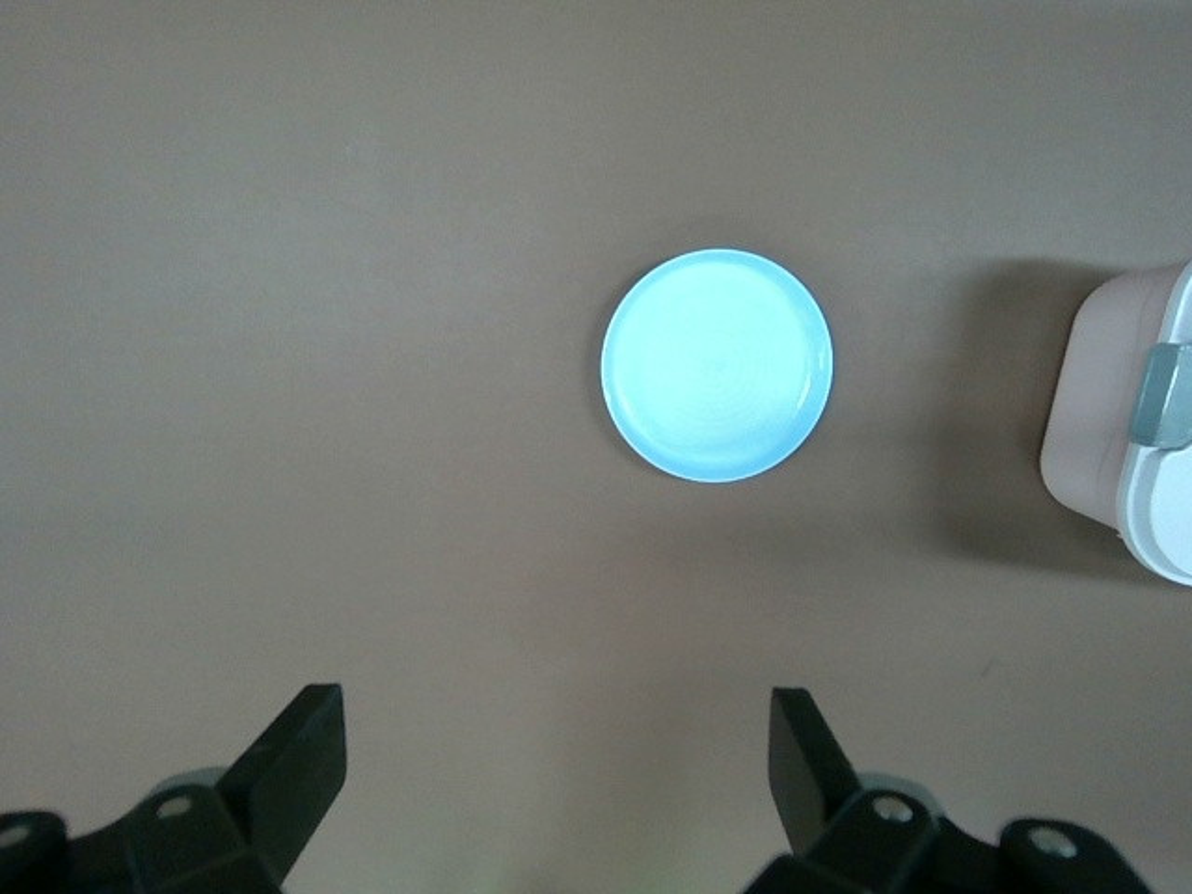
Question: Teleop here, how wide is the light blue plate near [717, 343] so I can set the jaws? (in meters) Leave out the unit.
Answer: 0.184

